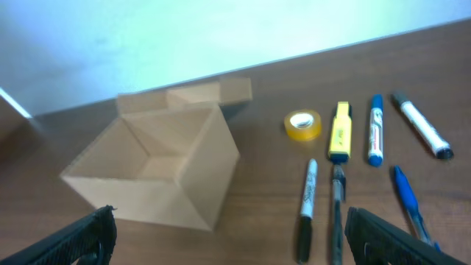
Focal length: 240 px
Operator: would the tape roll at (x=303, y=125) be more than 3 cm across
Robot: yep
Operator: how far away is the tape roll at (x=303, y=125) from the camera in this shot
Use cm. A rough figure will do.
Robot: 38 cm
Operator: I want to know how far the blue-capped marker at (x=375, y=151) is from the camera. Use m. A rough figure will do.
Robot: 0.30 m
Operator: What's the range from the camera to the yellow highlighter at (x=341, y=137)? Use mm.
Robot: 332 mm
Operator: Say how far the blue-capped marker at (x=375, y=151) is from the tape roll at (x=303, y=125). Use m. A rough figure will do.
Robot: 0.11 m
